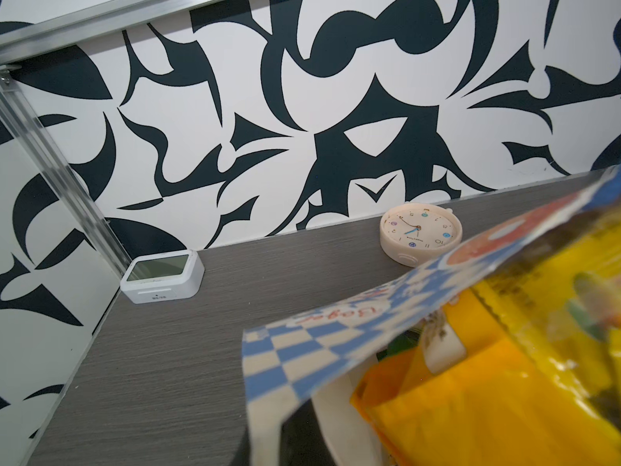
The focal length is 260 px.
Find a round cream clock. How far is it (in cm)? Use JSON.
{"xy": [419, 233], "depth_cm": 44.2}
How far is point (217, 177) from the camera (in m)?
0.531
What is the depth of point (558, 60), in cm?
44.6
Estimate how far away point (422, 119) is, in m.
0.490
